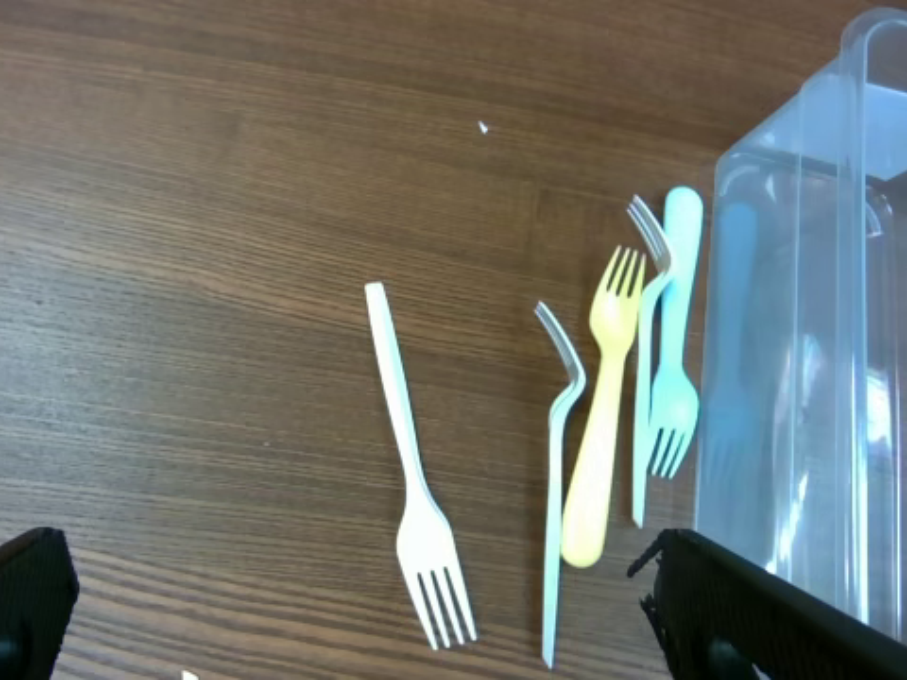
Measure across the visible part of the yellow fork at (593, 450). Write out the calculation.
Real span ~ 16.6 cm
Endpoints: (576, 565), (624, 247)
Span in pixels = sqrt((624 - 576)**2 + (565 - 247)**2) = 322 px
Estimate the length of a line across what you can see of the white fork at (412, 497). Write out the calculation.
Real span ~ 14.9 cm
Endpoints: (370, 326), (449, 642)
Span in pixels = sqrt((449 - 370)**2 + (642 - 326)**2) = 326 px
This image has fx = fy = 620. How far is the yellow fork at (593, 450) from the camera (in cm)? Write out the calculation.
Distance from the camera = focal length * real span / span in pixels = 620 * 16.6 / 322 = 32.0 cm
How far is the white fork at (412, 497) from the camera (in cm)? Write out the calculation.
Distance from the camera = focal length * real span / span in pixels = 620 * 14.9 / 326 = 28.3 cm
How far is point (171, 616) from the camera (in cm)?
26.2
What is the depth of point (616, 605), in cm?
28.8
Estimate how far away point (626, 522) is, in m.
0.30
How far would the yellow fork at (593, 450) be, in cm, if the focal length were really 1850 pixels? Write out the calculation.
Distance from the camera = focal length * real span / span in pixels = 1850 * 16.6 / 322 = 95.4 cm
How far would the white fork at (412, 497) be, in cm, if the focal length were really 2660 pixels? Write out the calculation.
Distance from the camera = focal length * real span / span in pixels = 2660 * 14.9 / 326 = 121.6 cm
